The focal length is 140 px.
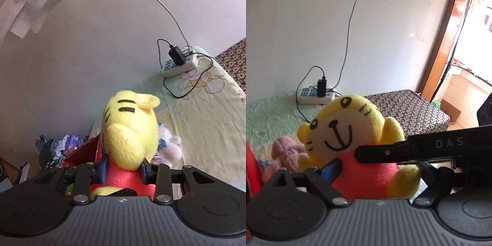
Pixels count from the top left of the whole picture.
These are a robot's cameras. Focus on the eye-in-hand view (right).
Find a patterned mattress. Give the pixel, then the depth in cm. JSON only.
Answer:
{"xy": [407, 110], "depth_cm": 94.9}

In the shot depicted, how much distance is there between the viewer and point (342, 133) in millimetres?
148

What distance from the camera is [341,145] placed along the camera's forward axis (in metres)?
0.147

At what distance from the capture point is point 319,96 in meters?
0.558

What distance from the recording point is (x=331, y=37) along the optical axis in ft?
1.896

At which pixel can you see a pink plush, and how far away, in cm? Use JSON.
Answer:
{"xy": [284, 151], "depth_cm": 26.6}

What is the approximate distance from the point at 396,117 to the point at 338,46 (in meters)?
0.527

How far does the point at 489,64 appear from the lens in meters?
1.410

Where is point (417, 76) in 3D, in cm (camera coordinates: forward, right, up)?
(121.6, 44.5, 44.1)

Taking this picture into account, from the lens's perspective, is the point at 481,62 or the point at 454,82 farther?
the point at 454,82

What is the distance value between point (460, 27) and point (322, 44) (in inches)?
55.20

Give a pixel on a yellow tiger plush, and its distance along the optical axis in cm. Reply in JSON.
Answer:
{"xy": [343, 132], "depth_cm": 14.7}

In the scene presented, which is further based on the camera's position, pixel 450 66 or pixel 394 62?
pixel 450 66

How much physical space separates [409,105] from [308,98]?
0.717 meters

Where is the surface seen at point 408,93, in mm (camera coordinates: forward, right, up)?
(1181, 341, 262)

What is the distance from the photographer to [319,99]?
56.8cm

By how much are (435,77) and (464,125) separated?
145.5cm

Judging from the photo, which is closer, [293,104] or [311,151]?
[311,151]

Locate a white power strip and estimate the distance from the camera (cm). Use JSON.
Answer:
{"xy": [315, 94], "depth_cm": 57.1}

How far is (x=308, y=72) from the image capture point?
24.62 inches

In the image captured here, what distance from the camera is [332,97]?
58.4 cm
